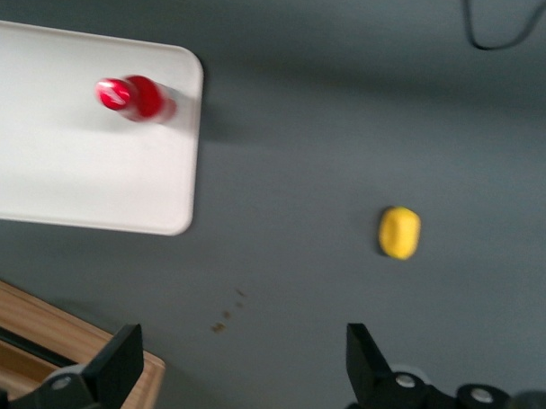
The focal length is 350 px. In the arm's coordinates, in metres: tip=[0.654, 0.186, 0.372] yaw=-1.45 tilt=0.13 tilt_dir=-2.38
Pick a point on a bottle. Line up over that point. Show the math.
Bottle: pixel (141, 99)
Spot straight below the gripper: (236, 189)
Error right in the picture ≈ -0.092 m
Error up in the picture ≈ 0.121 m
Picture right, in the arm's axes = (cos(yaw), sin(yaw)) = (cos(-1.45), sin(-1.45)) = (0.121, -0.993)
Picture up, in the arm's axes = (-sin(yaw), cos(yaw)) = (0.993, 0.121)
Move = error right × picture right + error up × picture up = -0.092 × (0.121, -0.993) + 0.121 × (0.993, 0.121) = (0.109, 0.106) m
New position = tip + move = (0.654, 0.186) + (0.109, 0.106) = (0.763, 0.292) m
Length of the move = √(0.109² + 0.106²) = 0.152 m
Lined up already (within 0.02 m)? 0.152 ≥ 0.02, so no
